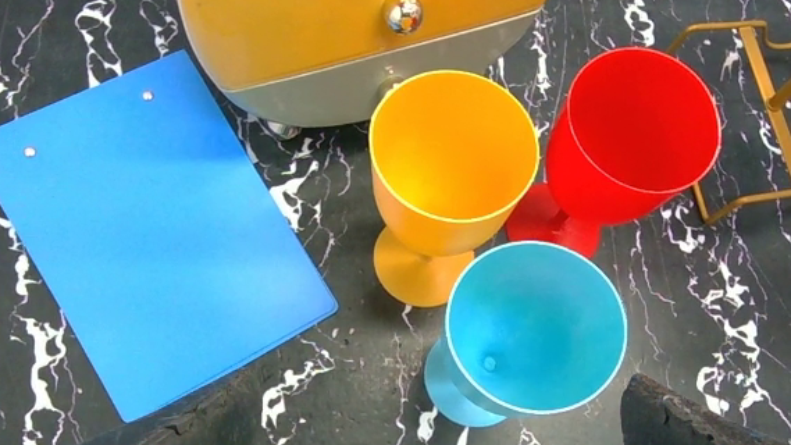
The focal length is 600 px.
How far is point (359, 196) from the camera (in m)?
0.456
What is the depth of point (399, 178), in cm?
36.3
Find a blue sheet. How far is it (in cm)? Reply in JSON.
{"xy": [175, 266], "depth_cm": 41.9}
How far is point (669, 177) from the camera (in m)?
0.346
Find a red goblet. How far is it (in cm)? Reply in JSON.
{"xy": [634, 146], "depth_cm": 37.0}
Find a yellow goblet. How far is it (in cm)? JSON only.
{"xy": [453, 139], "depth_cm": 34.3}
